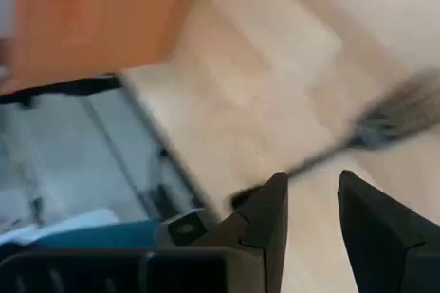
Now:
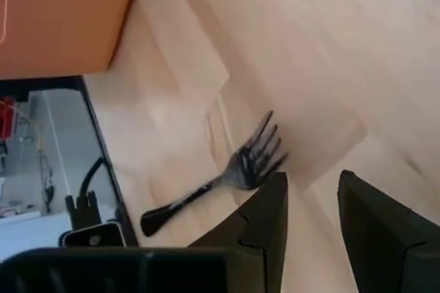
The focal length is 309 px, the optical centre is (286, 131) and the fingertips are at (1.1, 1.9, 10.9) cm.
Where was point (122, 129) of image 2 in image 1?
[188, 116]
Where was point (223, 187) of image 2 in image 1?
[339, 153]
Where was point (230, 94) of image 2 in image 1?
[344, 63]
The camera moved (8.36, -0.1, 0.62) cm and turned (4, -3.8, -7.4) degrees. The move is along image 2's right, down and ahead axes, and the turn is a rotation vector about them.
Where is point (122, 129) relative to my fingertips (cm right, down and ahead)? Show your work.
Match in image 1: (188, 116)
Lens distortion: small
Without the rotation = (188, 116) rotated by (-4, 3.8, 7.4) degrees = (212, 127)
Parallax in x = 212 − 122 = 90 px
Pixels from centre = 212 − 286 = -74 px
Depth = (focal length × move right − pixels from centre × move ahead) ÷ parallax = (309 × 8.36 − (-74) × 0.62) ÷ 90 = (2583.24 − (-45.88)) ÷ 90 = 2629.12 ÷ 90 = 29.2 cm
Right of the camera = (x − centre x) × depth ÷ focal length = (122 − 286) × 29.2 ÷ 309 = -15.5 cm
Down from the camera = (y − centre y) × depth ÷ focal length = (129 − 131) × 29.2 ÷ 309 = -0.2 cm
Offset = (right, down, depth) − fingertips = (-15.5, -0.2, 29.2) − (1.1, 1.9, 10.9) = (-16.6, -2.1, 18.3) cm
Between the fingers? no
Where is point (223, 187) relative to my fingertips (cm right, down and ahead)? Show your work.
Match in image 1: (339, 153)
Lens distortion: small
Without the rotation = (339, 153) rotated by (-4, 3.8, 7.4) degrees = (356, 183)
Parallax in x = 356 − 223 = 133 px
Pixels from centre = 356 − 286 = 70 px
Depth = (focal length × move right − pixels from centre × move ahead) ÷ parallax = (309 × 8.36 − 70 × 0.62) ÷ 133 = (2583.24 − 43.4) ÷ 133 = 2539.84 ÷ 133 = 19.1 cm
Right of the camera = (x − centre x) × depth ÷ focal length = (223 − 286) × 19.1 ÷ 309 = -3.9 cm
Down from the camera = (y − centre y) × depth ÷ focal length = (187 − 131) × 19.1 ÷ 309 = 3.5 cm
Offset = (right, down, depth) − fingertips = (-3.9, 3.5, 19.1) − (1.1, 1.9, 10.9) = (-5.0, 1.6, 8.2) cm
Between the fingers? no
